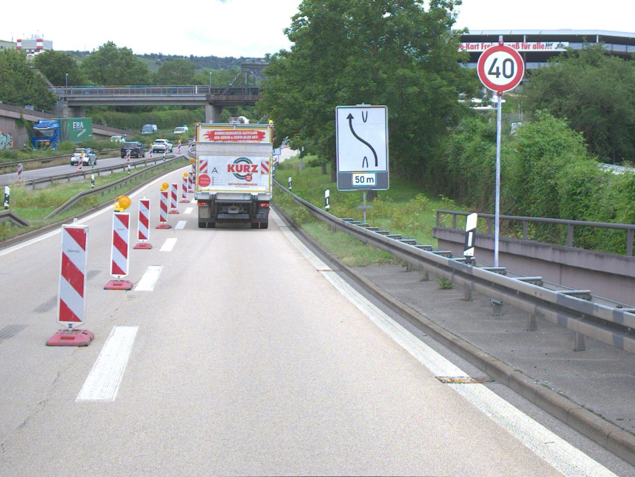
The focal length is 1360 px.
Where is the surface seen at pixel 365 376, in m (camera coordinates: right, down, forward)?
(0.45, 1.27, 12.62)

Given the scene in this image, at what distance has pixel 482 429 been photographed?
9694mm

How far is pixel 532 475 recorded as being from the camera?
808 centimetres

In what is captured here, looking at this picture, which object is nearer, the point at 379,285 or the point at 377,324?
the point at 377,324

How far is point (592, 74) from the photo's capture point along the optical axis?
67.4 metres

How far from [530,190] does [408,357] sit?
2913 centimetres

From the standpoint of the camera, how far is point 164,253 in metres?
33.4

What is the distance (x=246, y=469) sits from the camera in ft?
27.0

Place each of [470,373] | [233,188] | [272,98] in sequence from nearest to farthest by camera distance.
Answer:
[470,373] → [233,188] → [272,98]

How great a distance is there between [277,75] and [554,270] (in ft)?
187

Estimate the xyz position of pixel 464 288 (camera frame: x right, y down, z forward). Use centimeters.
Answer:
(226, 77, 2087)

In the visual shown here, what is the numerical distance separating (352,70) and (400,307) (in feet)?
148

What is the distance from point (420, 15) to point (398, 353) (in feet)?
151

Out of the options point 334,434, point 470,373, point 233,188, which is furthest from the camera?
point 233,188

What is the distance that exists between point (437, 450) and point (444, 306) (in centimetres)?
1021

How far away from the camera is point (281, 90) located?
240 ft

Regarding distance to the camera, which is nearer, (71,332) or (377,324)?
(71,332)

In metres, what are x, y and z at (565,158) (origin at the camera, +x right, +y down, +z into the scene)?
(7.02, -2.23, 38.36)

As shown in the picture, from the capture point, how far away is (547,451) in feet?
29.0

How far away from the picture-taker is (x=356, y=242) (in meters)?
34.4

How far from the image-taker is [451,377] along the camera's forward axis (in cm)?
1261

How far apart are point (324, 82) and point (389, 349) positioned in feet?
192

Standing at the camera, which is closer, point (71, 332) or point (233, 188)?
point (71, 332)
